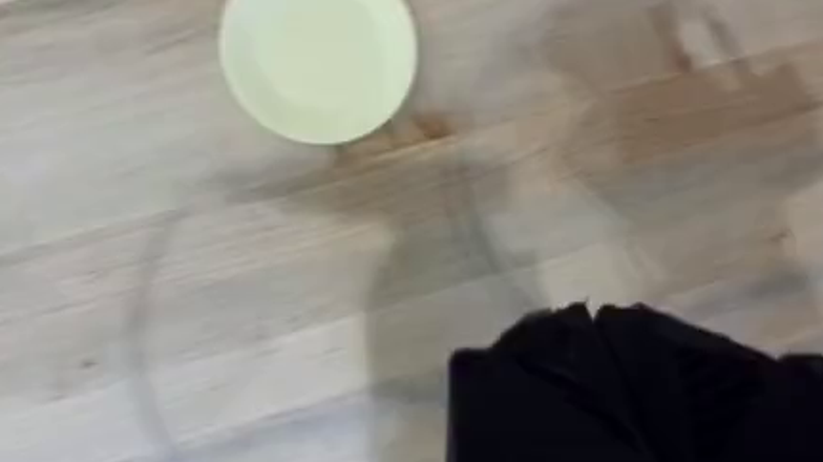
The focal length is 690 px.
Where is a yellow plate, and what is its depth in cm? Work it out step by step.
Position in the image: (321, 44)
Opposite edges: (218, 29), (416, 62)
Size in pixels = √((416 - 218)² + (62 - 29)²) = 201 px
True size ≈ 11.8 cm
Depth = focal length · true size / size in pixels = 690 · 11.8 / 201 = 40.5 cm
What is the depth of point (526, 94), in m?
0.437
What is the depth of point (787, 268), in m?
0.466
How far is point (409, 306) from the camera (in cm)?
43.7
